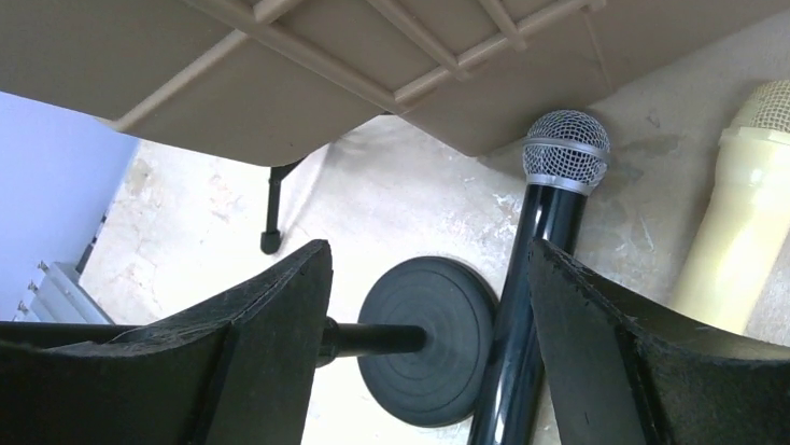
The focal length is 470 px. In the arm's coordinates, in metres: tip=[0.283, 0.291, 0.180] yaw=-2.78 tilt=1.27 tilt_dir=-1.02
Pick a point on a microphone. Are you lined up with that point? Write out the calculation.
Microphone: at (781, 140)
Going straight down, the gripper lands at: (563, 330)
Error right in the image ~ 0.121 m
Error up in the image ~ 0.070 m
Image right, in the arm's axes = (cos(yaw), sin(yaw)) = (cos(-2.78), sin(-2.78)) = (-0.935, -0.354)
Image up, in the arm's axes = (-sin(yaw), cos(yaw)) = (0.354, -0.935)
Move = error right * image right + error up * image up = 0.121 * (-0.935, -0.354) + 0.070 * (0.354, -0.935) = (-0.088, -0.108) m
Target = tip + move = (0.283, 0.291) + (-0.088, -0.108) = (0.195, 0.183) m
Distance to move = sqrt((-0.088)**2 + (-0.108)**2) = 0.139 m
Lined up (within 0.02 m)? 0.139 >= 0.02, so no
